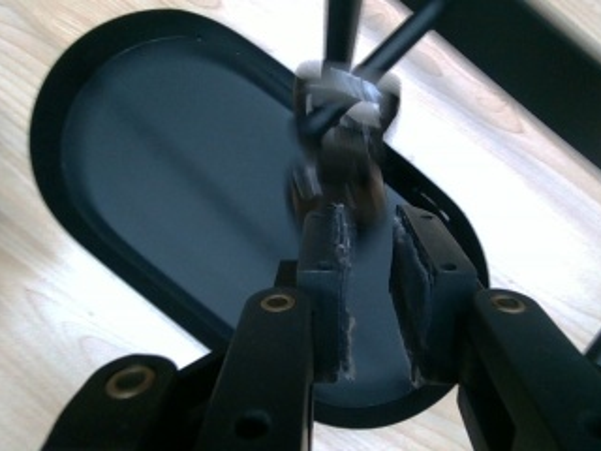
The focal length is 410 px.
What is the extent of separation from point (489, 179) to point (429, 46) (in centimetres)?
10.0

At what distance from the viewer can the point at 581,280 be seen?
255 mm

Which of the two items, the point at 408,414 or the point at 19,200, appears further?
the point at 19,200

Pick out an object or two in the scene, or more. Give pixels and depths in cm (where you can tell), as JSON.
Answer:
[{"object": "crossbar", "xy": [575, 104]}, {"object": "tray", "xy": [59, 85], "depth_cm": 25.6}]

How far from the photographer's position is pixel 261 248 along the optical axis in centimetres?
26.4

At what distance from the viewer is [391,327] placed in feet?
0.845

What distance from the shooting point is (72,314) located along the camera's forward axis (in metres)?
0.267

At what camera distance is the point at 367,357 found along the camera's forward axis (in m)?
0.258

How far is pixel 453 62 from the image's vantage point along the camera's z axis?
27.0cm

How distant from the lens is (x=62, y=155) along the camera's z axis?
271mm

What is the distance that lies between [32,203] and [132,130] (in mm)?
78

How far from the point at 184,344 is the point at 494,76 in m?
0.270

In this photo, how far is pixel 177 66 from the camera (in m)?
0.272

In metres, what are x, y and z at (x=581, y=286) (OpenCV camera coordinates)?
(0.186, 0.041, 0.255)

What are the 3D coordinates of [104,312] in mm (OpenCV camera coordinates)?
(-122, 55, 266)

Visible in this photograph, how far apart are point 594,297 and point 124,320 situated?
0.305 m
